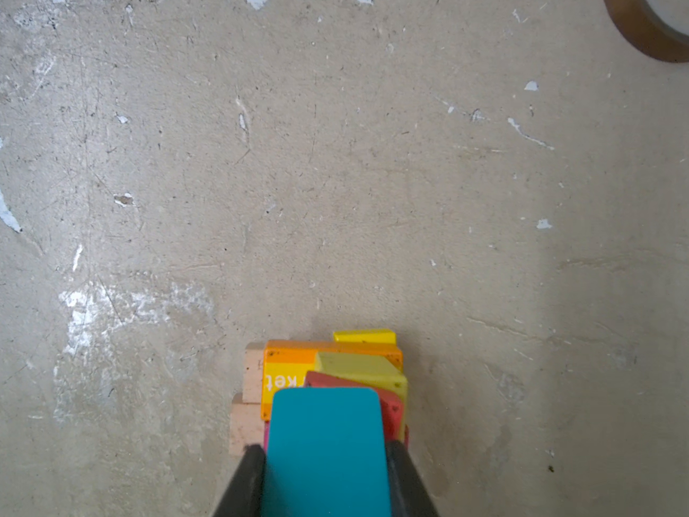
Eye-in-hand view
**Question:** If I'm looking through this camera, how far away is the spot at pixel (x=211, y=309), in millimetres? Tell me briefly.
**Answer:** 180 millimetres from the camera.

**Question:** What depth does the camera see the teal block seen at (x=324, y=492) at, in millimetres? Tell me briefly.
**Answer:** 77 millimetres, roughly.

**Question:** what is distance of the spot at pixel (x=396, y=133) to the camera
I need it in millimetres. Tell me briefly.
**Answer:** Approximately 196 millimetres.

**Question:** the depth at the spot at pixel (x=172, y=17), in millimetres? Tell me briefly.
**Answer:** That's 178 millimetres.

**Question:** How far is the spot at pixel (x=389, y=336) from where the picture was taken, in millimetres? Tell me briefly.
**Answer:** That's 166 millimetres.

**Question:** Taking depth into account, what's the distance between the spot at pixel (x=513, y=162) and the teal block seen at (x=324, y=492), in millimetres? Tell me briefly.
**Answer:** 188 millimetres or so.

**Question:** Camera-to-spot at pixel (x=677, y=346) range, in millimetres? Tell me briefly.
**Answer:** 222 millimetres.

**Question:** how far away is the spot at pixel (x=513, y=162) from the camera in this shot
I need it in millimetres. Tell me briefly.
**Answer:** I'd estimate 206 millimetres.

